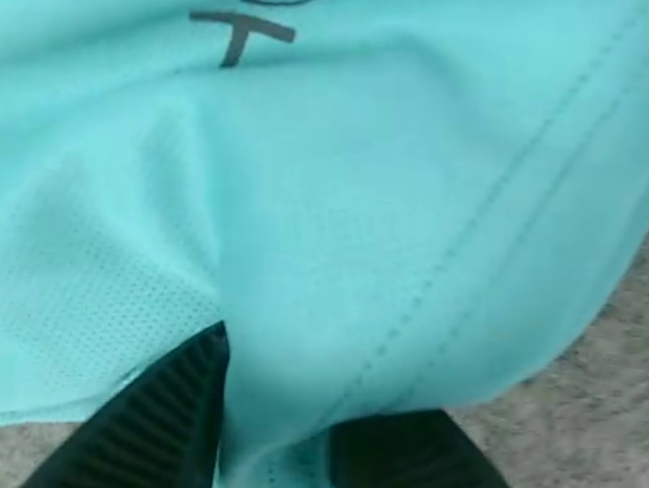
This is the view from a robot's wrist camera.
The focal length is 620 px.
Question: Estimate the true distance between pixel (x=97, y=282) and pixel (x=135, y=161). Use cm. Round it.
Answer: About 3 cm, straight-line.

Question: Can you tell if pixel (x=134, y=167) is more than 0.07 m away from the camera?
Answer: Yes

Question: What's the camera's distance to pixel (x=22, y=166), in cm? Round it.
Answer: 13 cm.

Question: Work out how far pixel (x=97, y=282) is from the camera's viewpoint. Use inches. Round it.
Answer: 5 in, roughly.

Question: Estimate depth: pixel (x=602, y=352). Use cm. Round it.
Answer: Somewhere near 17 cm.

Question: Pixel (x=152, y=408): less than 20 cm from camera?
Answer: Yes

